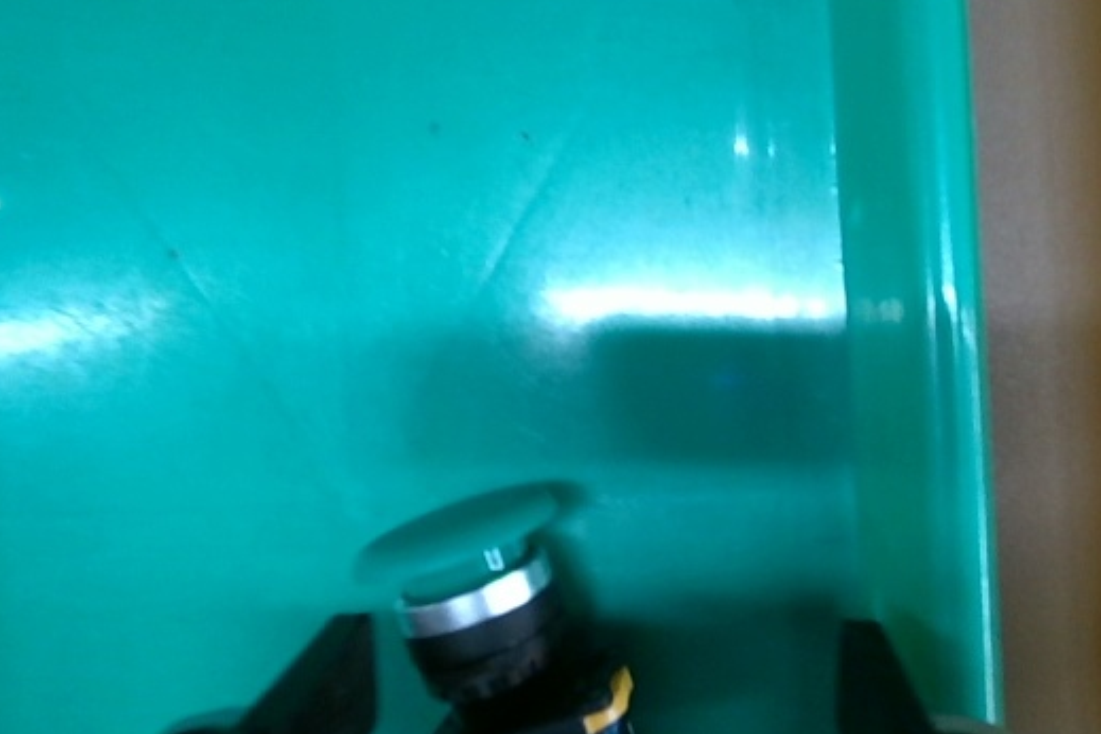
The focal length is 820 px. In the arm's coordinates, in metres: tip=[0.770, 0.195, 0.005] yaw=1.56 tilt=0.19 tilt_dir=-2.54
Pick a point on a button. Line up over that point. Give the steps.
Button: pixel (484, 565)
Where the gripper would land: (615, 643)
Offset right in the image ≈ -0.020 m
Offset up in the image ≈ 0.020 m
Image right, in the arm's axes = (cos(yaw), sin(yaw)) = (cos(1.56), sin(1.56)) = (0.011, 1.000)
Image up, in the arm's axes = (-sin(yaw), cos(yaw)) = (-1.000, 0.011)
Move = offset right × image right + offset up × image up = -0.020 × (0.011, 1.000) + 0.020 × (-1.000, 0.011) = (-0.020, -0.020) m
Target = tip + move = (0.770, 0.195) + (-0.020, -0.020) = (0.750, 0.175) m
Distance to move = √((-0.020)² + (-0.020)²) = 0.028 m
Lined up before moving (within 0.02 m)? 0.028 ≥ 0.02, so no
